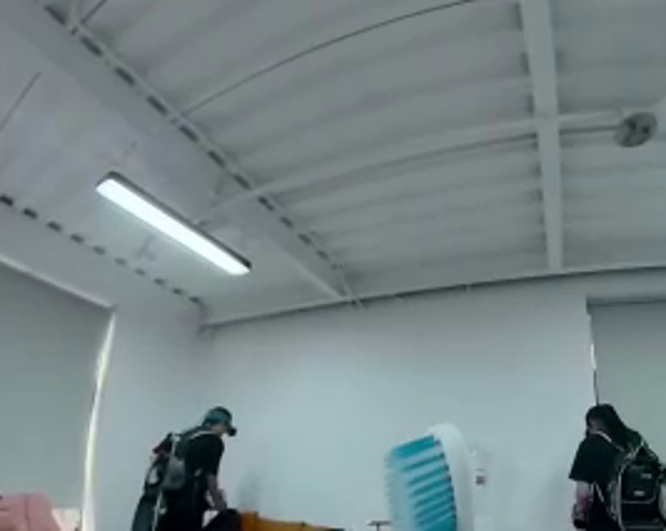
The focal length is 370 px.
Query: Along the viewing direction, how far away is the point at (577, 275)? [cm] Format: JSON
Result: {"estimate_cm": 269}
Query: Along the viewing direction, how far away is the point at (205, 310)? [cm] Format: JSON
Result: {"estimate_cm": 459}
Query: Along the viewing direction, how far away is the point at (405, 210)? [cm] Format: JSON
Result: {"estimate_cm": 273}
